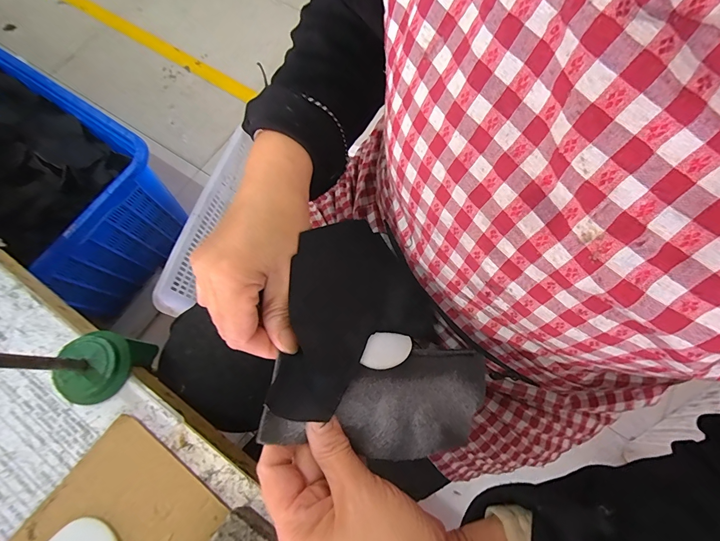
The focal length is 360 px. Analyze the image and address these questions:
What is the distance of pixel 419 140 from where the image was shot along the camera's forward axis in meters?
0.20

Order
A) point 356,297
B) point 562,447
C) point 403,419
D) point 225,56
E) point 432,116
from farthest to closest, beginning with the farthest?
point 225,56, point 562,447, point 356,297, point 403,419, point 432,116

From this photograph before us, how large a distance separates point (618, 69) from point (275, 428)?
23.9cm

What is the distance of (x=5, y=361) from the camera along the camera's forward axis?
9.38 inches

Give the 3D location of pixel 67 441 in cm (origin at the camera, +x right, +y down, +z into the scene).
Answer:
(-24.9, 14.5, 30.3)

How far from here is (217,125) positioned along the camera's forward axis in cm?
133.8

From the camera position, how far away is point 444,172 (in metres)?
0.19

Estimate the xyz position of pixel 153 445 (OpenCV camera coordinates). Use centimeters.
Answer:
(-17.2, 14.6, 29.8)

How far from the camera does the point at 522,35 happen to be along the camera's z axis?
14.1 cm

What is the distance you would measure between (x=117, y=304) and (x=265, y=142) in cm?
101.2

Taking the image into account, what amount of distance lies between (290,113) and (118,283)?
975 millimetres

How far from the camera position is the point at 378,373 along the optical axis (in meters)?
0.26

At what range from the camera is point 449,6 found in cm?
16.7

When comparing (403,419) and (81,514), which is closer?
(403,419)

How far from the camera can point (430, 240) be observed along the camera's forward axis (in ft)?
0.75

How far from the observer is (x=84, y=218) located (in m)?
0.78

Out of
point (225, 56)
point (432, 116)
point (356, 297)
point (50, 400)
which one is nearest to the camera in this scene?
point (432, 116)

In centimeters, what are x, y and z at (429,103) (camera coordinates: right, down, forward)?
(3.6, -8.6, 18.4)

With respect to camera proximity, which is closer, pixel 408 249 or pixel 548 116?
pixel 548 116

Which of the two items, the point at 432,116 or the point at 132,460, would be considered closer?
the point at 432,116

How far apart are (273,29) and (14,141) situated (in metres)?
1.01

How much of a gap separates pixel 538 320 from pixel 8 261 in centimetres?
50.4

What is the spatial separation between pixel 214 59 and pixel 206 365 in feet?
4.79
